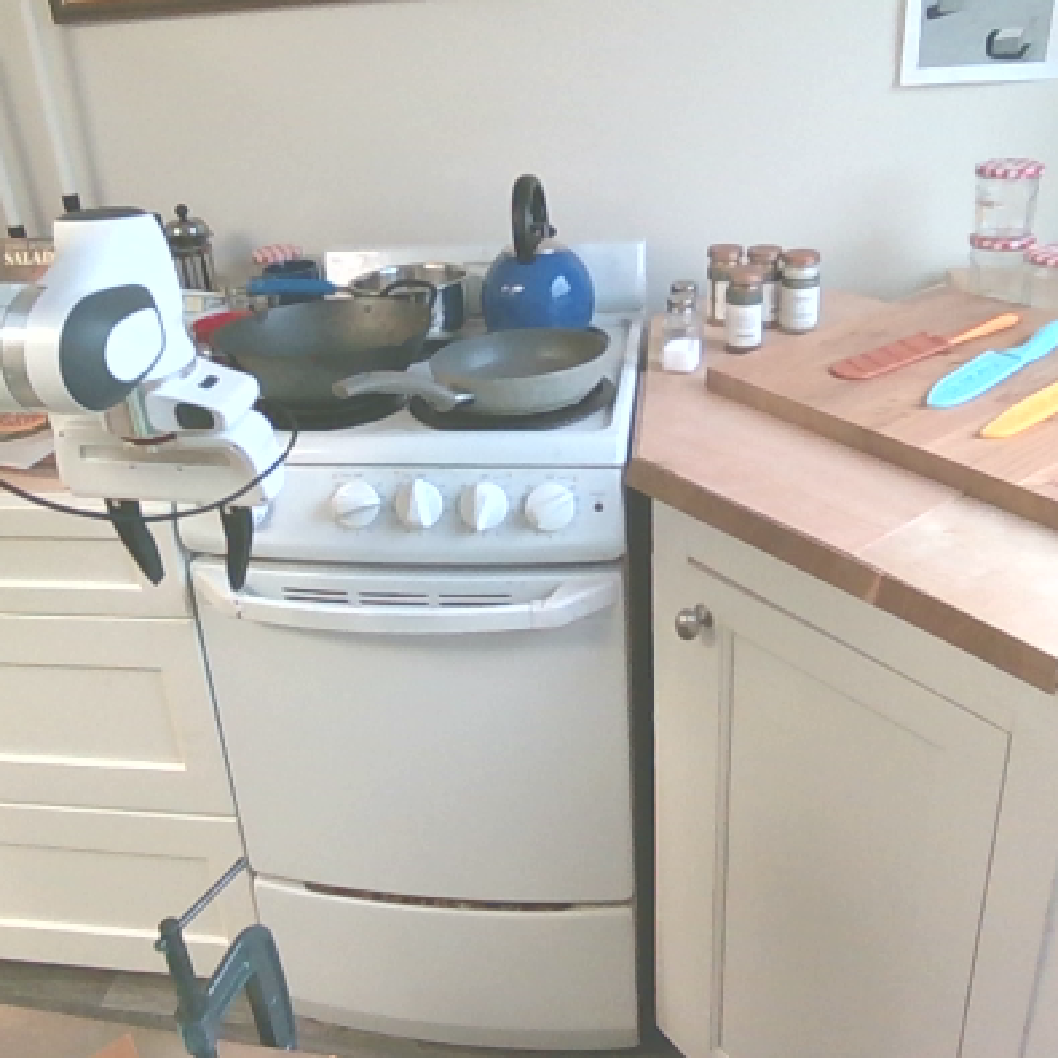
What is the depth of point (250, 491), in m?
0.876
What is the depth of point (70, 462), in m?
0.908
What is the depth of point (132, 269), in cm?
78.2
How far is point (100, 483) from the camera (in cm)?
91.1
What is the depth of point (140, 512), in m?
0.940
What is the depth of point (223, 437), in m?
0.846
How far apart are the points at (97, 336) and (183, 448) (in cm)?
17.5
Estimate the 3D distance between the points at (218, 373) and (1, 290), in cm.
18.3
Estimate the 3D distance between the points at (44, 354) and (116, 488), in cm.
22.5
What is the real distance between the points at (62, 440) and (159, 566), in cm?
15.1
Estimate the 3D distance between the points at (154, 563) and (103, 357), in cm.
29.8
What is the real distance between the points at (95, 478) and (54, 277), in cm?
22.8
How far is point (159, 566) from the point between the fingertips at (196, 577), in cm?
4.0
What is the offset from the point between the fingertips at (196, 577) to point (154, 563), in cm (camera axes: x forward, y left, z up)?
0.1, 4.0, 1.2
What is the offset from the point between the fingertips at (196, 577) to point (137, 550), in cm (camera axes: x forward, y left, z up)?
-1.3, 5.0, 2.6
